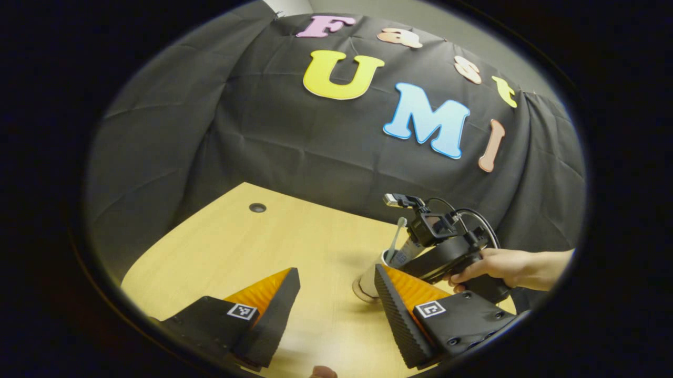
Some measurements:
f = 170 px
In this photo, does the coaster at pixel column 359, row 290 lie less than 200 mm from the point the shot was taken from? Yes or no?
No
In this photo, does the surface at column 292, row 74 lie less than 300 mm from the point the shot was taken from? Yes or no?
No
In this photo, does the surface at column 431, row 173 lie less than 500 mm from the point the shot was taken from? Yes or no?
No
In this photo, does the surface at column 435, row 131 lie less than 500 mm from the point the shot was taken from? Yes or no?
No
